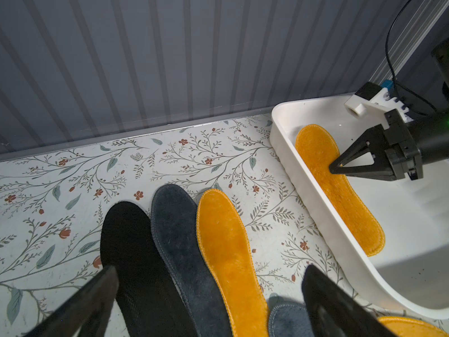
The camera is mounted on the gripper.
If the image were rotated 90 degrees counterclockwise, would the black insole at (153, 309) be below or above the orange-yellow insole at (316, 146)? Below
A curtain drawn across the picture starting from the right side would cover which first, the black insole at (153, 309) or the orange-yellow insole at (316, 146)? The orange-yellow insole
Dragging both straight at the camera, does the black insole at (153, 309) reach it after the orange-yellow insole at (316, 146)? No
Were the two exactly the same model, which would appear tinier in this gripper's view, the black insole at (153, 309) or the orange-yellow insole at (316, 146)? The orange-yellow insole
